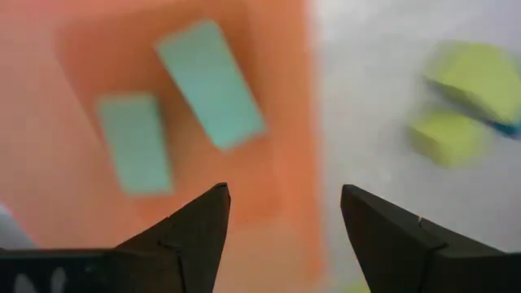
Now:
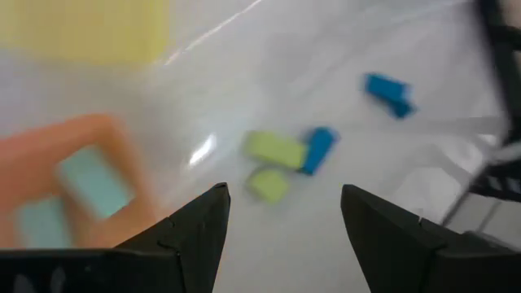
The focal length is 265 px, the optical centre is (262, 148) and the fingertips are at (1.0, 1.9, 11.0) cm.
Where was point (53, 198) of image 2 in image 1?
[150, 94]
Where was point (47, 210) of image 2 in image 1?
[141, 112]
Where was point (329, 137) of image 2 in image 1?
out of view
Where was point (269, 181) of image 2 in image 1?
[449, 129]
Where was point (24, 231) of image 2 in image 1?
[111, 136]
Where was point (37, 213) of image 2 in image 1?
[127, 113]
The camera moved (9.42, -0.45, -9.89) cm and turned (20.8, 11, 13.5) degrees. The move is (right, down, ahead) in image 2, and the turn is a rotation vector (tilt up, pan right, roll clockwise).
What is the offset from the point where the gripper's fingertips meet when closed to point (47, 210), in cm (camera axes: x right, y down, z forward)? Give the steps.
In image 1: (141, 112)
Lens distortion: small
With the camera's turn undone = (141, 112) rotated by (-20.8, -11, -13.5) degrees = (72, 252)
Disparity in y = 252 − 210 = 42 px
Pixels from centre = 252 − 148 = 104 px
Depth = (focal length × move down − pixels from centre × move ahead) ÷ disparity = (265 × (-0.45) − 104 × (-9.89)) ÷ 42 = (-119.25 − (-1028.56)) ÷ 42 = 909.31 ÷ 42 = 21.7 cm
Right of the camera ≈ -17.9 cm
Down from the camera ≈ 5.1 cm
Offset = (right, down, depth) − fingertips = (-17.9, 5.1, 21.7) − (1.0, 1.9, 11.0) = (-18.9, 3.2, 10.7) cm
Between the fingers? no
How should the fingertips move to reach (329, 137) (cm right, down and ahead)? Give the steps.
In image 1: out of view, so can't triangulate
Depth by eye ≈ 33.1 cm
Right of the camera = (x − centre x) × depth ÷ focal length = (329 − 262) × 33.1 ÷ 265 = 8.4 cm
Down from the camera = (y − centre y) × depth ÷ focal length = (137 − 148) × 33.1 ÷ 265 = -1.4 cm
Offset = (right, down, depth) − fingertips = (8.4, -1.4, 33.1) − (1.0, 1.9, 11.0) = (7.4, -3.3, 22.1) cm
Between the fingers? no
